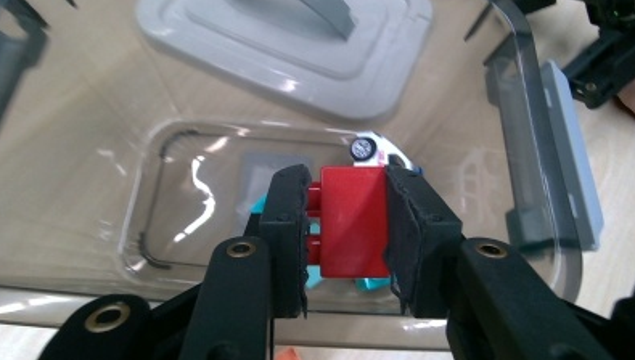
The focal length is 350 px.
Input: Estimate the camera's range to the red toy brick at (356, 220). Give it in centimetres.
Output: 10.7 centimetres
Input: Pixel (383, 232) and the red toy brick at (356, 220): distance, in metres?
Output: 0.009 metres
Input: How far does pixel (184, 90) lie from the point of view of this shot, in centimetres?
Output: 28.5 centimetres
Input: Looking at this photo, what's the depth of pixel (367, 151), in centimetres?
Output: 22.3 centimetres
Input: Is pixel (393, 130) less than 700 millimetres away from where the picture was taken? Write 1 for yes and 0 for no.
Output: 1
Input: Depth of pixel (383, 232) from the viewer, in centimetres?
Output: 10.6 centimetres
